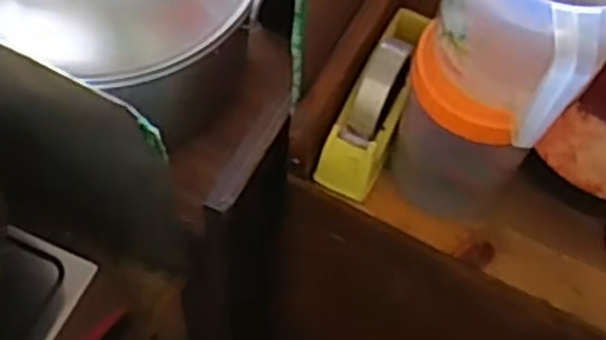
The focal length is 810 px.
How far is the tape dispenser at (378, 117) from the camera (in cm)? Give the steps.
Edge pixels: (422, 15), (333, 193)
True size ~ 19.0 cm
Apparent size = sqrt((422 - 333)**2 + (193 - 15)**2) = 199 px
Distance = focal length * true size / apparent size = 810 * 19.0 / 199 = 77.3 cm
